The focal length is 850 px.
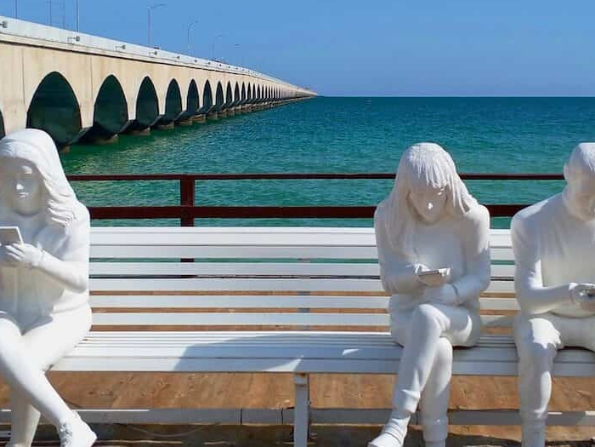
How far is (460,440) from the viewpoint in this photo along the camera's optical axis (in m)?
3.94

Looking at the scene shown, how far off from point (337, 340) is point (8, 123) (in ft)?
74.1

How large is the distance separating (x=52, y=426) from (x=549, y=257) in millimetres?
2437

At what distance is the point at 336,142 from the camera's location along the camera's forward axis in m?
46.8

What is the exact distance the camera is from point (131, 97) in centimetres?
3916

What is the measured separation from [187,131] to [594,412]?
5105 cm

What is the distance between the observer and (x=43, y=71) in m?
27.0

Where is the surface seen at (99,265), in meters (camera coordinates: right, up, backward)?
(-0.98, -0.21, -4.21)

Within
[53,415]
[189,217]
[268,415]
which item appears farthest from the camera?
[189,217]

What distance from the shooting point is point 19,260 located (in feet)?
11.0

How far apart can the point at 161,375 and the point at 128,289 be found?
81cm

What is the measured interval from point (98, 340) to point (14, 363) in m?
0.58

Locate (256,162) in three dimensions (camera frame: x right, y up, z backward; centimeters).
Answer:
(-160, 238, -3311)

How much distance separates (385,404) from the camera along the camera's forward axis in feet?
14.6

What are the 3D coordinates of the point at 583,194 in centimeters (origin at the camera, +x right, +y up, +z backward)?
(112, 11, -334)

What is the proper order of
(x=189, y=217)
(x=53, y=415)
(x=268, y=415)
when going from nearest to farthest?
(x=53, y=415)
(x=268, y=415)
(x=189, y=217)

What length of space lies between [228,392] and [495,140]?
162 feet

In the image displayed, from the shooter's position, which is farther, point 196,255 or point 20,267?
point 196,255

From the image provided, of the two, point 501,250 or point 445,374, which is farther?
point 501,250

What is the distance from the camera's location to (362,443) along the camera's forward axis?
3.92m

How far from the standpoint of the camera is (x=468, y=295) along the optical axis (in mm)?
3467

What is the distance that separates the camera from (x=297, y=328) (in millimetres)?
5703
